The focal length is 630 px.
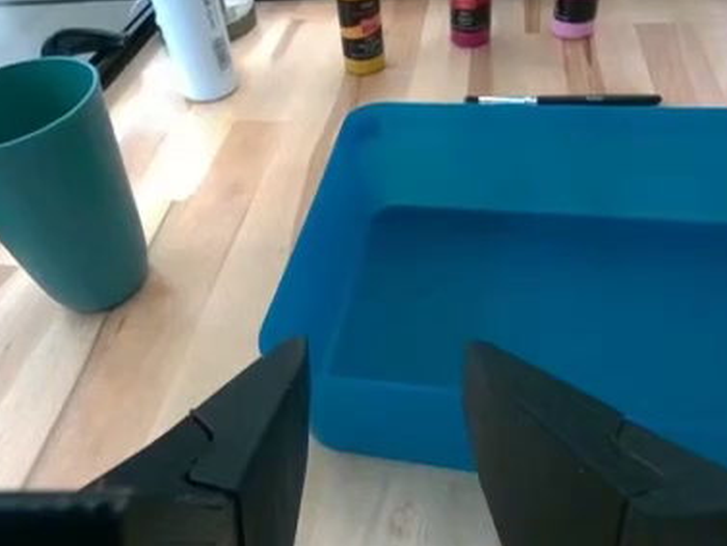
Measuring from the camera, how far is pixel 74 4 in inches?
115.15

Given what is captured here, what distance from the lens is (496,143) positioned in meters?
0.346

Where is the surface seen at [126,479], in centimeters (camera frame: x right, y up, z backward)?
(-2.3, -2.0, -6.0)

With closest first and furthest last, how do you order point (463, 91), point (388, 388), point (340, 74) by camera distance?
point (388, 388) → point (463, 91) → point (340, 74)

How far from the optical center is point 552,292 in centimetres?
33.0

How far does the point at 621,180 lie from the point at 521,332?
10.7 centimetres

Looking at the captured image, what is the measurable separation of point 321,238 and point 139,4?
452 mm

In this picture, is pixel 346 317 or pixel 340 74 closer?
pixel 346 317

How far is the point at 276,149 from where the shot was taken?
0.448 metres

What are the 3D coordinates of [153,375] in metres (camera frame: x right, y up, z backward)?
(-0.109, -0.052, -0.318)

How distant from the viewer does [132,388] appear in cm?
31.3

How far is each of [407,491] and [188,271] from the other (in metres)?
0.186

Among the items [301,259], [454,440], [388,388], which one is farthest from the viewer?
[301,259]

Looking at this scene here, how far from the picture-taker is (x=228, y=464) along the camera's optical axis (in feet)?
0.210

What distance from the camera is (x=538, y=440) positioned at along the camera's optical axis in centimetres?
7.8

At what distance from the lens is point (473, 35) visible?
0.519 metres

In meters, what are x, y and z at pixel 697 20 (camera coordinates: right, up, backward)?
(0.273, 0.208, -0.517)

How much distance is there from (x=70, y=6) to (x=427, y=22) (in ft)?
9.768

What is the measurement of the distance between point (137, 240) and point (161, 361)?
0.075 meters

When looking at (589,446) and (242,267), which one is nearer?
(589,446)

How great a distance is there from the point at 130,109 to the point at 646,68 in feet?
1.345

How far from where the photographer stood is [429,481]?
26.8cm

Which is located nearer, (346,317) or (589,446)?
(589,446)
